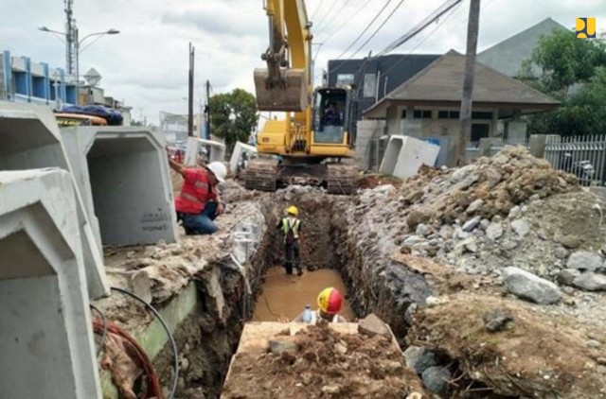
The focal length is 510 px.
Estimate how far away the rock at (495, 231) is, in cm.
637.1
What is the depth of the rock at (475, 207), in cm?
698.4
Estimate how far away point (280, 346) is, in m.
4.008
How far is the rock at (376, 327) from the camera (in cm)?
440.2
